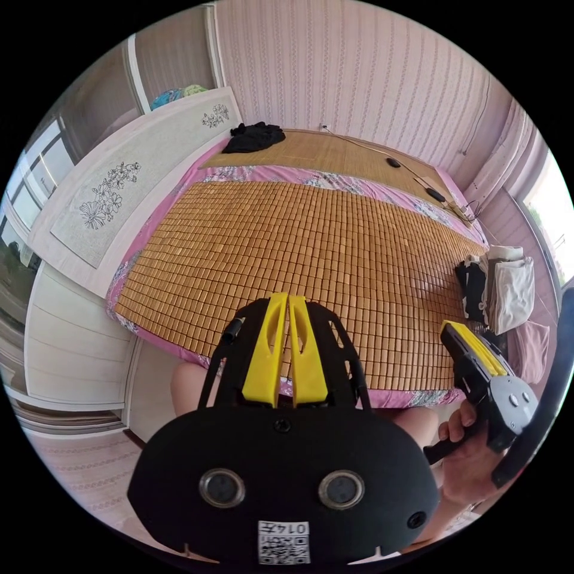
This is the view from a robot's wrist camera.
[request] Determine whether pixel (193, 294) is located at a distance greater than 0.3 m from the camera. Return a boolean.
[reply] true
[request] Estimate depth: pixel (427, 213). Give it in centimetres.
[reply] 76.1 cm
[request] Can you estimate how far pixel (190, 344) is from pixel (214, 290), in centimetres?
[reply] 21.0 cm
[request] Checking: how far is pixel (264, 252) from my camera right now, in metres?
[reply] 0.637 m
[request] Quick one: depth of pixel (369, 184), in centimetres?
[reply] 84.1 cm
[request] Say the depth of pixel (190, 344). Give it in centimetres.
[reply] 50.6 cm
